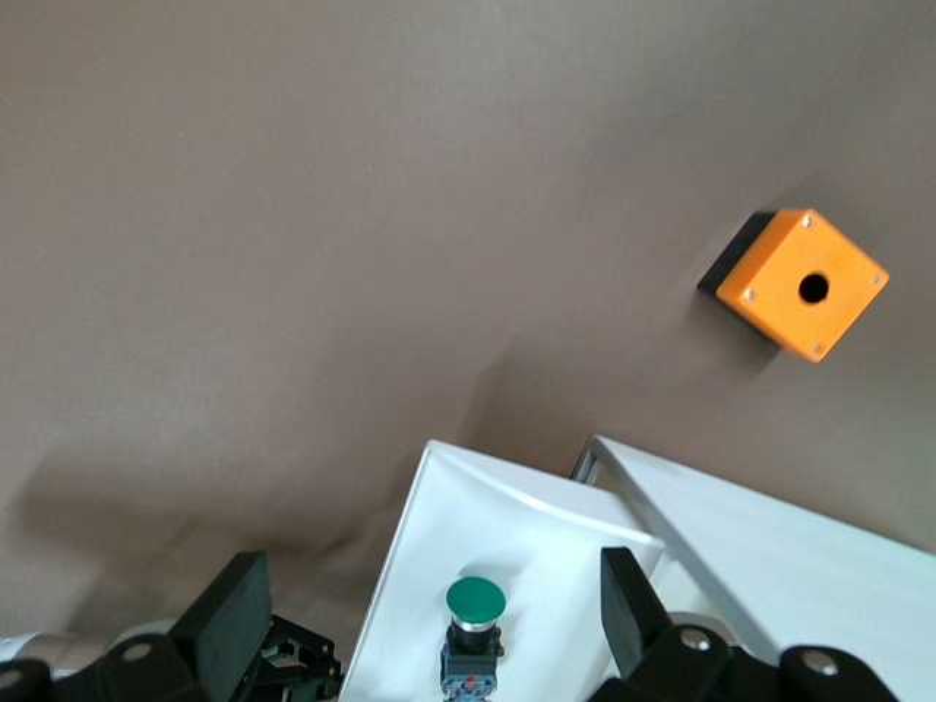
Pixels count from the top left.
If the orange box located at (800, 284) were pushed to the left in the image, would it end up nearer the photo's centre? yes
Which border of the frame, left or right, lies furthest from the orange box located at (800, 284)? left
